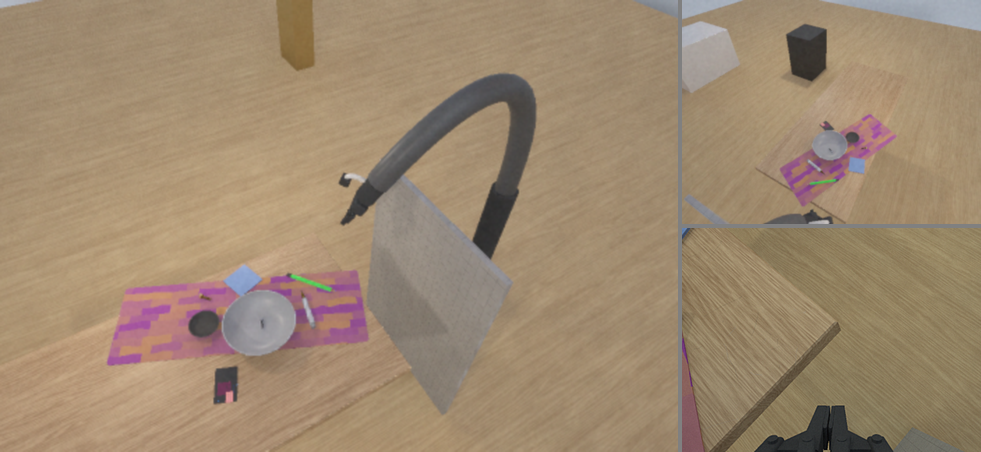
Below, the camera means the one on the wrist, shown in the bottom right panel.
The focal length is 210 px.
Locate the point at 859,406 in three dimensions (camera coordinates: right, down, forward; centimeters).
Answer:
(10.6, 25.3, 79.5)

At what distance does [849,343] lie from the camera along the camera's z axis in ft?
2.88

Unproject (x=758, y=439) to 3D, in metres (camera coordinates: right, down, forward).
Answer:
(-0.276, 0.378, 0.826)

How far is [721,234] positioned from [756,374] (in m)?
0.18

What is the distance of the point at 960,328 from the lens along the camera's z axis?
816 millimetres

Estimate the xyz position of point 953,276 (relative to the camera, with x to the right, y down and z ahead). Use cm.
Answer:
(52.1, -27.3, 88.7)

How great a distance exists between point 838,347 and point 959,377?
47.6 centimetres

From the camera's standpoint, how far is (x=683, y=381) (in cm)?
22.3

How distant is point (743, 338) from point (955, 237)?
1.07m

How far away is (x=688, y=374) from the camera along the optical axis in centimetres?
22.4

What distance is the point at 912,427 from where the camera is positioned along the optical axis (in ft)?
2.43

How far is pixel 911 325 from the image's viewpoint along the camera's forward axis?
2.803 ft

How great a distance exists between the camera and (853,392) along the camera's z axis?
815 mm

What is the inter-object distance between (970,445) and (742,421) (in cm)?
79.4

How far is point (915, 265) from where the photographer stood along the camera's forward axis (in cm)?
93.3

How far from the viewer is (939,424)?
72.8 cm
